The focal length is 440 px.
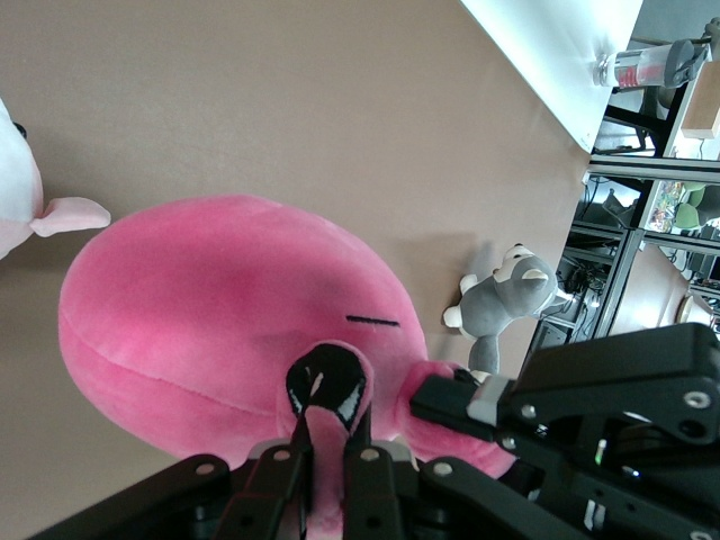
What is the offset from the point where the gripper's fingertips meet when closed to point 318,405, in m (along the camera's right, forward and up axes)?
(-0.003, -0.034, 0.023)

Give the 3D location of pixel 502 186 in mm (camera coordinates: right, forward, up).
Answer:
(270, 845, 172)

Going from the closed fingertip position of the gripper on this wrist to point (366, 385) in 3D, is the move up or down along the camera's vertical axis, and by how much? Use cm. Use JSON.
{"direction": "up", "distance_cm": 2.7}

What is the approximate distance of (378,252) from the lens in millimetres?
658

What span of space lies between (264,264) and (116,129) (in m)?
0.300

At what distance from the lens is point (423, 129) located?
25.97 inches

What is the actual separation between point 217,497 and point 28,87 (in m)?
0.389

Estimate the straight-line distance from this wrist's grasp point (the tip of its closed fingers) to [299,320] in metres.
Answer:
0.049

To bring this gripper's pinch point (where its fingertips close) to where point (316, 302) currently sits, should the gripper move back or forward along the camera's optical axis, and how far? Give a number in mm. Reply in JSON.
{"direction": "forward", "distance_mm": 20}

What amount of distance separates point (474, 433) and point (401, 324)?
0.056 m

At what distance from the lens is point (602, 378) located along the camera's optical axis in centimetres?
17.3

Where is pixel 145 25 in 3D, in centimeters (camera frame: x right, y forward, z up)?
(-19.5, 38.7, 22.4)

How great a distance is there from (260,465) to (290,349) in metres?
0.063

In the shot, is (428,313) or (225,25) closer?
(225,25)

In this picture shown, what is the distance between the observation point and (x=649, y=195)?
1567 mm

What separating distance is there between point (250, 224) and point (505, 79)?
724 millimetres

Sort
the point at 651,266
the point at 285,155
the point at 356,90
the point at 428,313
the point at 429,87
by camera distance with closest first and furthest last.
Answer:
the point at 285,155 < the point at 356,90 < the point at 429,87 < the point at 428,313 < the point at 651,266

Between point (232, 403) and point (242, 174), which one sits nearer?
point (232, 403)

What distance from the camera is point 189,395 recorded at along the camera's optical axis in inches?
6.67

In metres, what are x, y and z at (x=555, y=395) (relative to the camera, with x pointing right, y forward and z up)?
(0.079, 0.179, -0.050)

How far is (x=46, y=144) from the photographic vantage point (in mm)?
359

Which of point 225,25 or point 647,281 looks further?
point 647,281

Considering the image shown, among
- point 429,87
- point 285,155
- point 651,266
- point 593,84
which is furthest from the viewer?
point 651,266

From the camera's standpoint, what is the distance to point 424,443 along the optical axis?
19.8cm

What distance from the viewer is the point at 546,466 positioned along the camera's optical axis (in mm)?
182

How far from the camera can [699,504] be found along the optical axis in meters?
0.165

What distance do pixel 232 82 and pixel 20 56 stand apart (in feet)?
0.577
